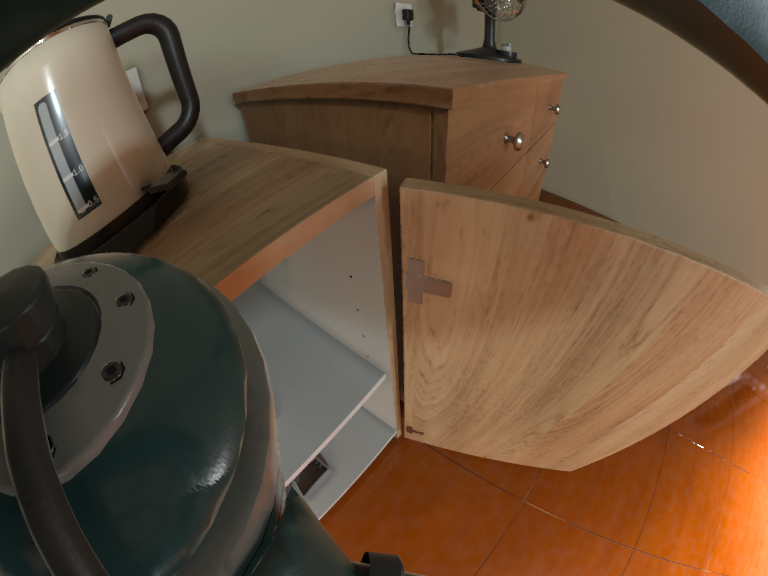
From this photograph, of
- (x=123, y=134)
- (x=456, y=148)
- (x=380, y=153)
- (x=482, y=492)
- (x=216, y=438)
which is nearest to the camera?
(x=216, y=438)

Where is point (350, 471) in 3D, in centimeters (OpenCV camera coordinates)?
(-8.7, 47.7, 66.7)

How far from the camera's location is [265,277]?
1.982 feet

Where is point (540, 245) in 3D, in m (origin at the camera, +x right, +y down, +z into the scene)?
(0.120, -0.033, 0.205)

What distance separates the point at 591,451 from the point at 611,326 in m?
0.452

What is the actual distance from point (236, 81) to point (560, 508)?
4.393 feet

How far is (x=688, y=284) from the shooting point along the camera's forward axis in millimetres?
159

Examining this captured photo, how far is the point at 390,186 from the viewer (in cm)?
37.1

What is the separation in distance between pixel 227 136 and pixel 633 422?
913mm

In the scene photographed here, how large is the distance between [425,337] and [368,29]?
80.4 cm

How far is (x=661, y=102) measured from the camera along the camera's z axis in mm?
773

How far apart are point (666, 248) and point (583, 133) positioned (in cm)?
155.7

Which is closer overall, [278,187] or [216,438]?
[216,438]

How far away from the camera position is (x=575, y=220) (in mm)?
179

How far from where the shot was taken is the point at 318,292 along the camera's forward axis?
0.453 meters

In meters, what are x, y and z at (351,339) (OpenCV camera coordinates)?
(-0.054, 0.086, 0.490)

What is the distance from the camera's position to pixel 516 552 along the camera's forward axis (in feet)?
1.734

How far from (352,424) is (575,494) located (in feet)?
2.378

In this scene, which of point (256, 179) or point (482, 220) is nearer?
point (482, 220)

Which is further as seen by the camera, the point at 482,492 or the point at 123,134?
the point at 482,492

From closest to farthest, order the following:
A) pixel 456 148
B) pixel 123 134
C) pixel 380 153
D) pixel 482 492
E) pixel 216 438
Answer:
pixel 216 438, pixel 123 134, pixel 456 148, pixel 380 153, pixel 482 492

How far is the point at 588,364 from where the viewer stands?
0.912ft

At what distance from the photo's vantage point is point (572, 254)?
198 mm
